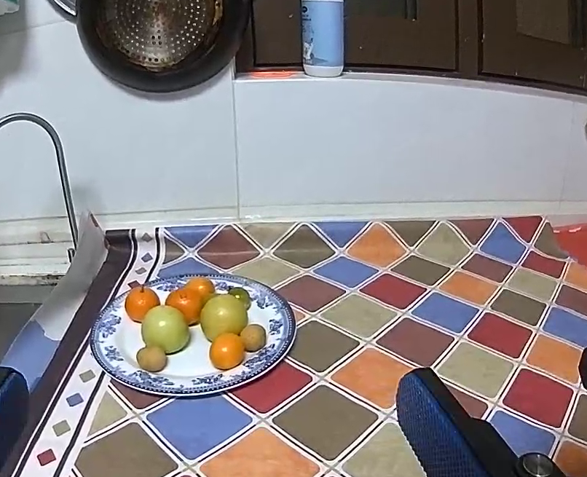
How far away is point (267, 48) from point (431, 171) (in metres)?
0.31

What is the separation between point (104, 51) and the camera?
1.665 ft

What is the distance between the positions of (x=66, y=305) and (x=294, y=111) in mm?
401

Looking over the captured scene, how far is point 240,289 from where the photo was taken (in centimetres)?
51.0

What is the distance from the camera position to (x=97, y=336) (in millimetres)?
436

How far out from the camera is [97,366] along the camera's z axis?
410 millimetres

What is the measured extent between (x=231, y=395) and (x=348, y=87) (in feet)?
1.44

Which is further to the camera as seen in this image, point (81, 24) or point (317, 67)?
point (317, 67)

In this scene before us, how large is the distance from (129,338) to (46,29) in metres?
0.44

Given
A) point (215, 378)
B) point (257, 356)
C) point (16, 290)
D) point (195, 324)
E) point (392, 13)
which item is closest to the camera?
point (215, 378)

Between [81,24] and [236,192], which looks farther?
[236,192]

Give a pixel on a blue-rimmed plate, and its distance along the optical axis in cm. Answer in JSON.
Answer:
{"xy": [277, 339], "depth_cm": 45.0}

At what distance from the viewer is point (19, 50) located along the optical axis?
1.681 feet

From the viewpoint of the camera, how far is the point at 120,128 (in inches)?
23.10

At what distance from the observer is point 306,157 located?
25.30 inches

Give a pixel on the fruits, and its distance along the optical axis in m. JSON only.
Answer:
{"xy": [224, 316], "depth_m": 0.438}

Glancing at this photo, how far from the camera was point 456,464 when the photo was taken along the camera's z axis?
0.08 metres

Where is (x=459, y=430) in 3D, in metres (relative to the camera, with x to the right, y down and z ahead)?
(0.037, 0.040, 0.085)

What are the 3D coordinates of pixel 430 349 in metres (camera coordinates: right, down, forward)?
(0.149, 0.116, 0.454)
